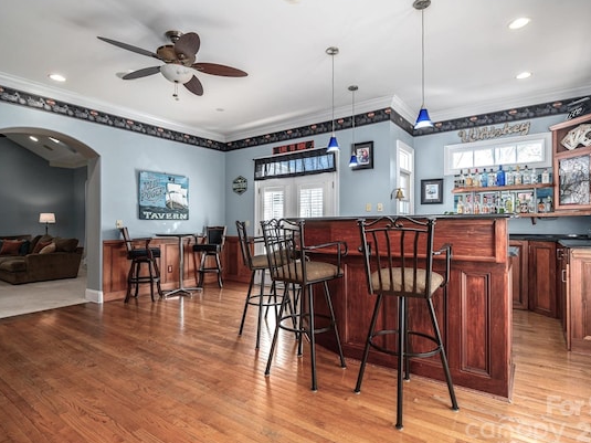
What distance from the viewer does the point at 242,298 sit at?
509 centimetres

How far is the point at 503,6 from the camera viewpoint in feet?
9.01

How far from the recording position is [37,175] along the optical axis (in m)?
9.86

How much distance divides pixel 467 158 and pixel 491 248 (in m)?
3.57

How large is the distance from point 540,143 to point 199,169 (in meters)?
5.65

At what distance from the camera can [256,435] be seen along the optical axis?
70.1 inches

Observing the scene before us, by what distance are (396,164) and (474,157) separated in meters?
1.31

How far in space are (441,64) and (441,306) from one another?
2.86 m

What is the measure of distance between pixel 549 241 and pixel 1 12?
19.7ft

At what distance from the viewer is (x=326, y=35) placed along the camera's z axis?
3237 millimetres

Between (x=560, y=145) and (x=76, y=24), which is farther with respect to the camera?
(x=560, y=145)

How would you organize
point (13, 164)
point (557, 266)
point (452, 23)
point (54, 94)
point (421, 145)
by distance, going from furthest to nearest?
point (13, 164), point (421, 145), point (54, 94), point (557, 266), point (452, 23)

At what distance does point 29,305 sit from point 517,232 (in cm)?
714

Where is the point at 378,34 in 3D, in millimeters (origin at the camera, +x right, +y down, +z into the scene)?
(798, -1789, 3191)

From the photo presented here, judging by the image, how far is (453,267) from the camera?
2.26 m

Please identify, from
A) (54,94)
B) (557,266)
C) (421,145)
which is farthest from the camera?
(421,145)

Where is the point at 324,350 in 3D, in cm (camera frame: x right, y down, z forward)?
(26, 115, 295)

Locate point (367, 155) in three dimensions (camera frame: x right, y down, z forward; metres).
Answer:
(1.08, -0.99, 4.94)

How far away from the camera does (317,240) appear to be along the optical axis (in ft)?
9.61

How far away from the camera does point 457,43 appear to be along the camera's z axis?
332cm

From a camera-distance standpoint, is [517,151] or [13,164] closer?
[517,151]

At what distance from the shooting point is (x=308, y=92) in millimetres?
4662

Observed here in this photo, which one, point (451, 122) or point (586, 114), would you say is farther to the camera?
point (451, 122)
